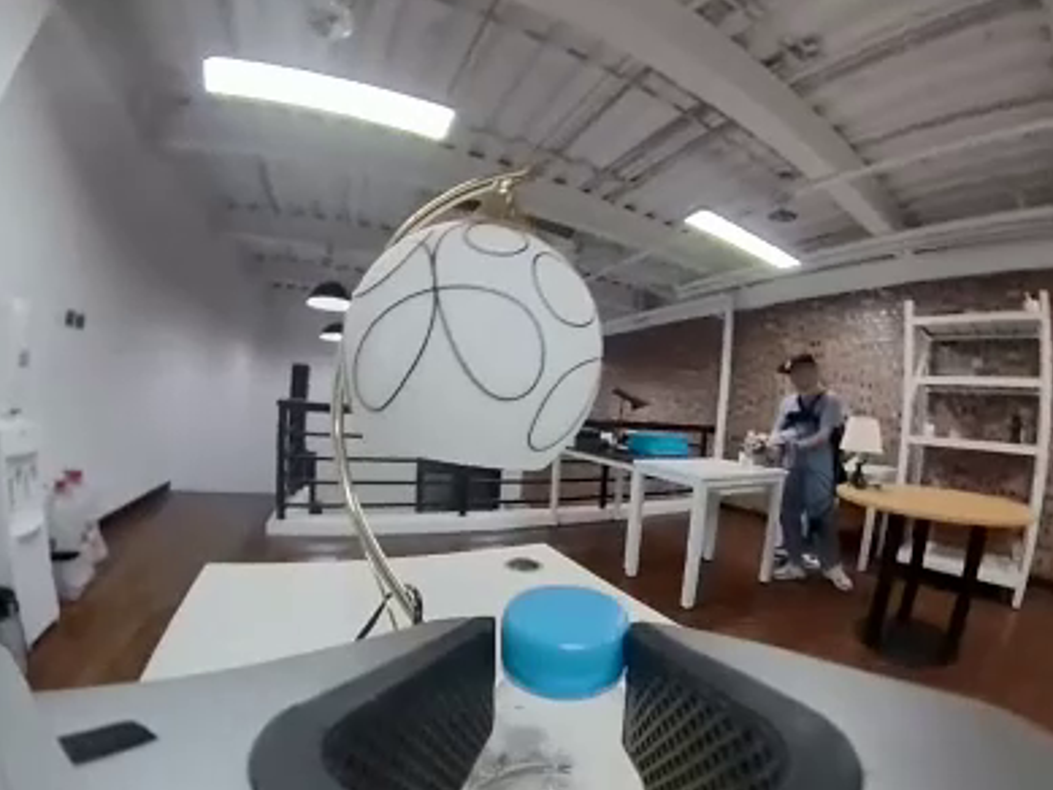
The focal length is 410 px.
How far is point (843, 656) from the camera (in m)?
1.55
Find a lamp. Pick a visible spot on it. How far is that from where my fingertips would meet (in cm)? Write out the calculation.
Where the fingertips would meet: pixel (537, 604), depth ≈ 10.7 cm
Lamp: pixel (469, 342), depth ≈ 14.1 cm
Ahead = object depth - fingertip depth = 14.1 - 10.7 = 3.4 cm
Right of the fingertips ≈ -2.6 cm
Down from the fingertips ≈ -7.8 cm
Straight-line distance = √(ahead² + right² + down²) = √(3.4² + (-2.6)² + (-7.8)²) = 8.9 cm
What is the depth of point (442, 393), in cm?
14.3
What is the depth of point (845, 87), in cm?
170.5
